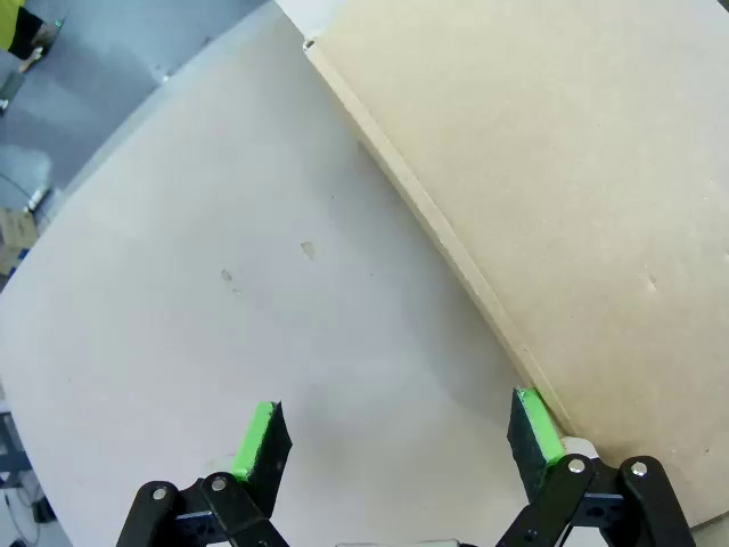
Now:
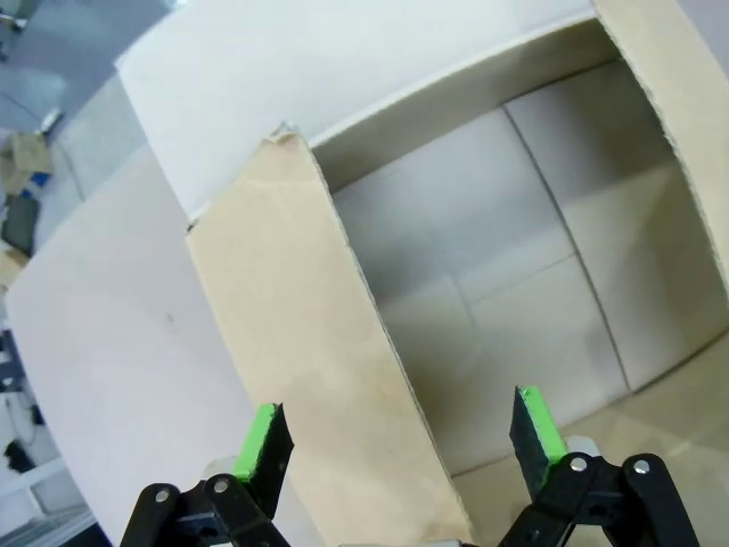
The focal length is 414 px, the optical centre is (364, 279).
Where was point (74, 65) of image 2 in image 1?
[61, 140]
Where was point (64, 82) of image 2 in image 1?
[50, 161]
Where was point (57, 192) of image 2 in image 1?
hidden
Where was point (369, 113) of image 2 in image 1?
out of view
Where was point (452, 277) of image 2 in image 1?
hidden
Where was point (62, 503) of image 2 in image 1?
out of view
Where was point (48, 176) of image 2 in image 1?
hidden
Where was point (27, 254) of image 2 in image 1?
hidden
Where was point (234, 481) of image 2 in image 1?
on the gripper
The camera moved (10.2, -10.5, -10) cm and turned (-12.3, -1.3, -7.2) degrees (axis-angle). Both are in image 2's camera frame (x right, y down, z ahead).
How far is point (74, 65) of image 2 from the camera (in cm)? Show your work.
Match in image 1: (61, 140)
Lens distortion: too large to triangulate
Estimated depth ≈ 141.6 cm
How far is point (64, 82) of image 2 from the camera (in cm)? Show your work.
Match in image 1: (50, 161)
Lens distortion: too large to triangulate
Estimated depth ≈ 143.2 cm
